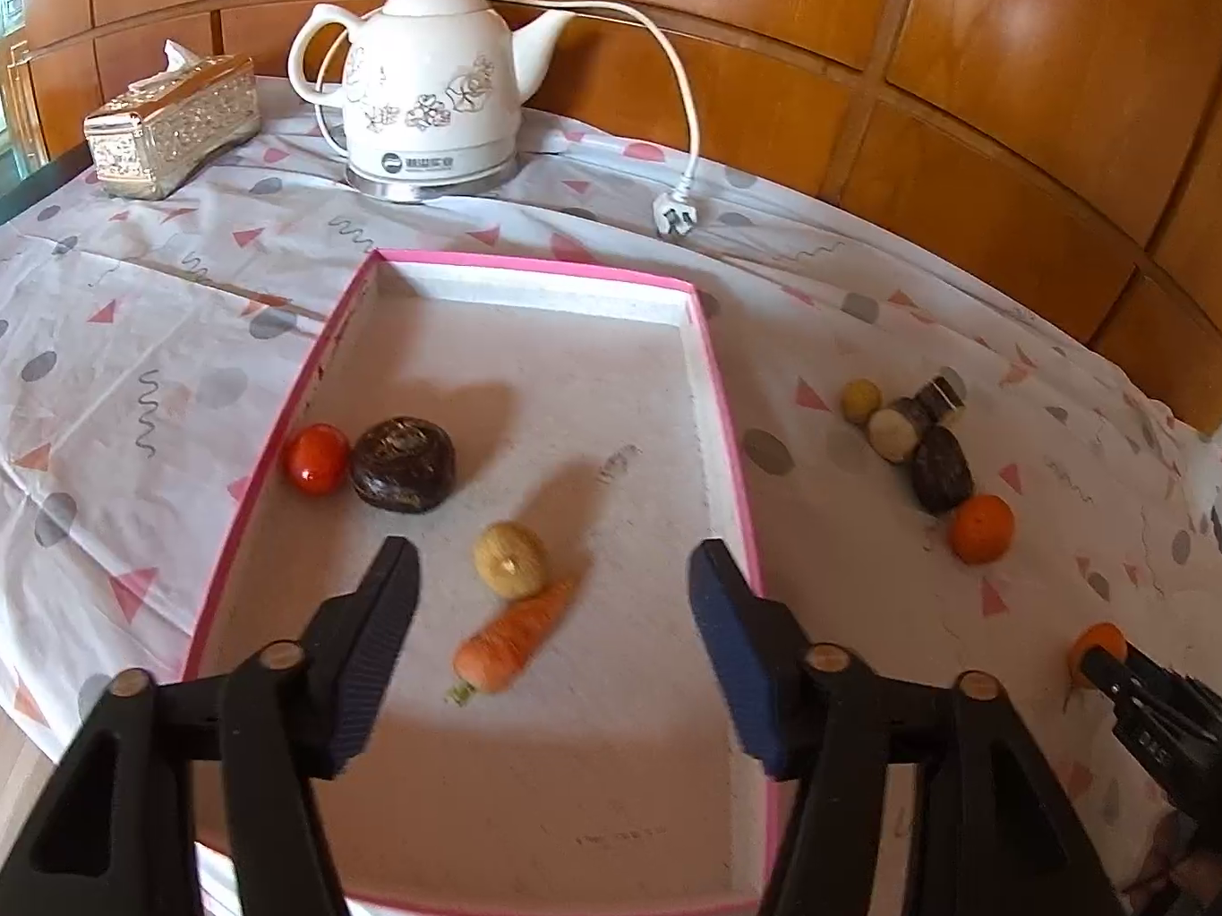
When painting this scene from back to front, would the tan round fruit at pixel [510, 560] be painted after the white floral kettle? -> Yes.
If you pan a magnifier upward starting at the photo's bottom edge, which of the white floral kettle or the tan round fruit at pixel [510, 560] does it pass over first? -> The tan round fruit.
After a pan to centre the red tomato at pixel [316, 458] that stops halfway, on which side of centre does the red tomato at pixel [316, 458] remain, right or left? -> Left.
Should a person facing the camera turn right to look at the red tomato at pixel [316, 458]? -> Yes.
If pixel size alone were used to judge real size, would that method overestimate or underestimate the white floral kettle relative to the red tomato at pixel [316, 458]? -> Underestimate.
